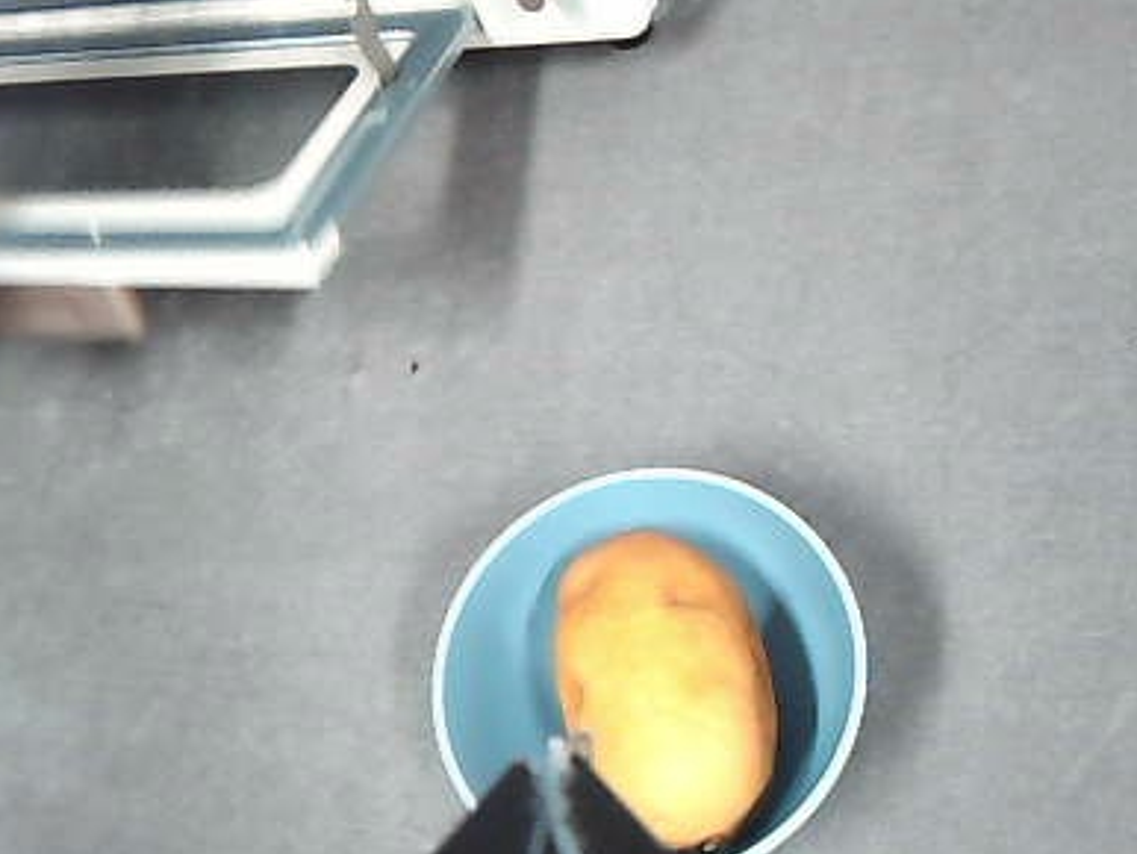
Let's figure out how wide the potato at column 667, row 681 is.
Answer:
The true width of the potato at column 667, row 681 is 5.8 centimeters.
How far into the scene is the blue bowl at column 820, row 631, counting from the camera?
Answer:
The blue bowl at column 820, row 631 lies at roughly 37.1 centimeters from the camera.
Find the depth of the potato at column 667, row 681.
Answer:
The estimated depth of the potato at column 667, row 681 from the camera is 34.9 centimeters.
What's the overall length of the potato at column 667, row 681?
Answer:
End to end, the potato at column 667, row 681 spans about 9.2 centimeters.
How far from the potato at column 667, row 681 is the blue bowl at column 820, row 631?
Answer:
Straight-line distance, the blue bowl at column 820, row 631 to the potato at column 667, row 681: 5.1 centimeters.
